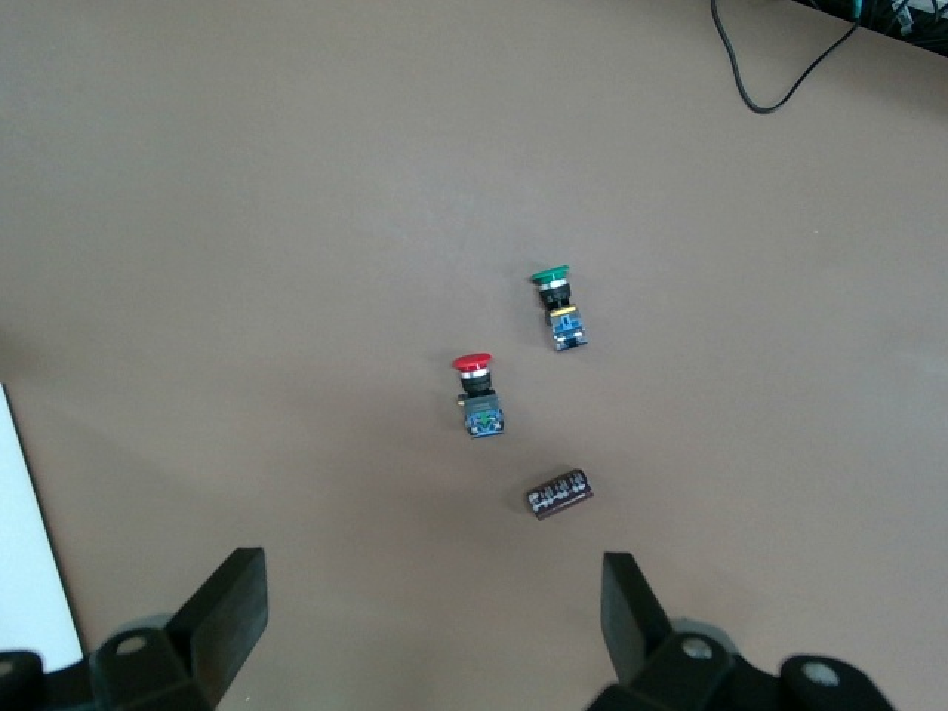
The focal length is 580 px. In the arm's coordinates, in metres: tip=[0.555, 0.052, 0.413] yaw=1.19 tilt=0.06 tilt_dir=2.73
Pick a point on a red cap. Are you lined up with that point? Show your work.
Red cap: at (476, 362)
Going straight down, the gripper lands at: (462, 394)
Offset right in the picture ≈ 0.014 m
Offset up in the picture ≈ 0.033 m
Picture right, in the arm's axes = (cos(yaw), sin(yaw)) = (cos(1.19), sin(1.19)) = (0.372, 0.928)
Picture up, in the arm's axes = (-sin(yaw), cos(yaw)) = (-0.928, 0.372)
Move = offset right · picture right + offset up · picture up = 0.014 · (0.372, 0.928) + 0.033 · (-0.928, 0.372) = (-0.025, 0.025) m
Goal = tip + move = (0.555, 0.052) + (-0.025, 0.025) = (0.530, 0.077) m
Length of the move = √((-0.025)² + 0.025²) = 0.035 m
Lined up (within 0.02 m)? 0.035 ≥ 0.02, so no
